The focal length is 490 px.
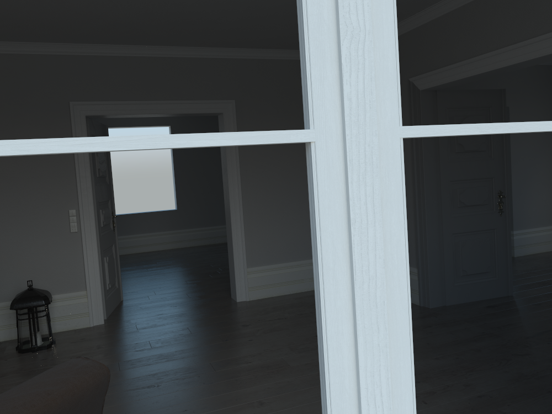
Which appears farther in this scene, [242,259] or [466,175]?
[242,259]

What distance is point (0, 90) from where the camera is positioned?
14.8 ft

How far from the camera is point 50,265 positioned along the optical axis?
4726mm

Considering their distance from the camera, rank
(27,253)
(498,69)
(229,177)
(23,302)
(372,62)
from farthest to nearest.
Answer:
(229,177)
(27,253)
(23,302)
(498,69)
(372,62)

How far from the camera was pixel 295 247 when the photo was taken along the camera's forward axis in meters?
5.64

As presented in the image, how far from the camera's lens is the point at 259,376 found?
3406mm

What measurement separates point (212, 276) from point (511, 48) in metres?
4.70

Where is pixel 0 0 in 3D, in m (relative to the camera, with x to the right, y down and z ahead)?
(-1.94, -1.46, 3.45)

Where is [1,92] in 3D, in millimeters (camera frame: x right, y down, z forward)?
(-2525, -1056, 4512)

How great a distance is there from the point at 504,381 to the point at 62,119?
431cm

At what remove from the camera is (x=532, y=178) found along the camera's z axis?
272 inches

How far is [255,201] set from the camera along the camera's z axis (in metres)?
5.44

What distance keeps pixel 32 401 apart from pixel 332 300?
3.85ft

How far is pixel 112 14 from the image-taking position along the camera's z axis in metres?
3.90

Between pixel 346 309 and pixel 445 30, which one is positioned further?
pixel 445 30

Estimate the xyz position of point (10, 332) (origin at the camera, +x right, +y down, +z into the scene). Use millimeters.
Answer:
(-2482, 1172, 4595)

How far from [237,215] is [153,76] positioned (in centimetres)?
169

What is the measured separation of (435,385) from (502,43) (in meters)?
2.50

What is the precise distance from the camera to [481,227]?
15.8ft

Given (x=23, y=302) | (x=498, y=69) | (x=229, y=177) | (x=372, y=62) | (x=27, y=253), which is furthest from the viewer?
(x=229, y=177)

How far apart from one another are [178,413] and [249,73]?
3.63m

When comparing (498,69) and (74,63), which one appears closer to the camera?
(498,69)

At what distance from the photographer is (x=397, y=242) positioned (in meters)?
0.75
